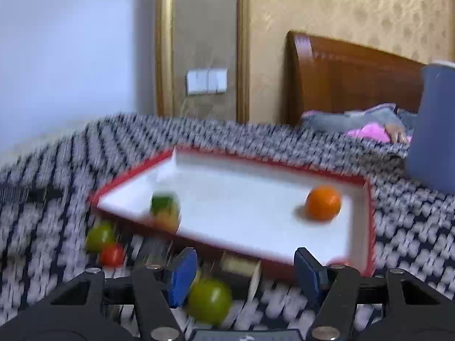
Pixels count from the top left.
I need the width of the orange located at (322, 203). Roughly is fine.
4 cm.
Which sits in front relative to the camera, the orange located at (322, 203) or the green round fruit located at (210, 300)?
The green round fruit.
What is the Euclidean distance between the green round fruit located at (210, 300) and the orange located at (322, 203)? Roughly is fine.
18 cm.
Can you see whether the tray located at (368, 222) or the red tomato located at (113, 254) is farther from the camera?
The tray.
